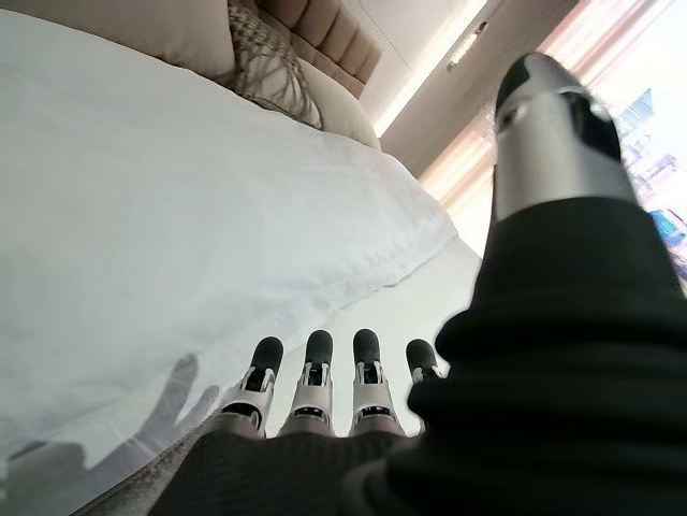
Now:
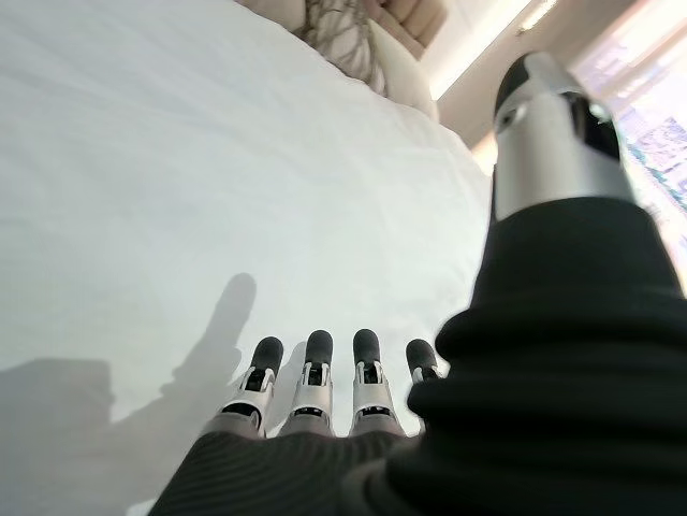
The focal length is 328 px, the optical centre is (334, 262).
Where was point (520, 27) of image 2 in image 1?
[450, 62]
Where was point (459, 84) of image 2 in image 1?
[404, 114]
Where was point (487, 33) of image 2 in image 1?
[423, 68]
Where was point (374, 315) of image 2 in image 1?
[241, 296]
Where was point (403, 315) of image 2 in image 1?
[274, 297]
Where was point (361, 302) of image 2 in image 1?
[230, 287]
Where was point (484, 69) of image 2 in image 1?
[424, 99]
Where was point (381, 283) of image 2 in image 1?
[256, 272]
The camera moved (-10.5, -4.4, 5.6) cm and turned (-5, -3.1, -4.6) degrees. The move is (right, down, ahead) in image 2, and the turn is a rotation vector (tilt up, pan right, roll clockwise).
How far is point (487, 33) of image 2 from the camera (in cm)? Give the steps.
In image 1: (423, 68)
Lens distortion: small
Corrected for the turn = (423, 68) rotated by (5, 3.1, 4.6) degrees = (466, 32)
Shift in x = 466 - 487 = -21 px
Pixels from centre = 466 - 334 = 132 px
Depth = (focal length * move right - pixels from centre * move ahead) / shift = (328 * (-10.5) - 132 * 5.6) / (-21) = (-3444 - 739.2) / (-21) = -4183.2 / (-21) = 199.2 cm
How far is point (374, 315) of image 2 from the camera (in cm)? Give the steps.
In image 1: (241, 296)
Lens distortion: small
Corrected for the turn = (241, 296) rotated by (5, 3.1, 4.6) degrees = (259, 260)
Shift in x = 259 - 374 = -115 px
Pixels from centre = 259 - 334 = -75 px
Depth = (focal length * move right - pixels from centre * move ahead) / shift = (328 * (-10.5) - (-75) * 5.6) / (-115) = (-3444 - (-420)) / (-115) = -3024 / (-115) = 26.3 cm
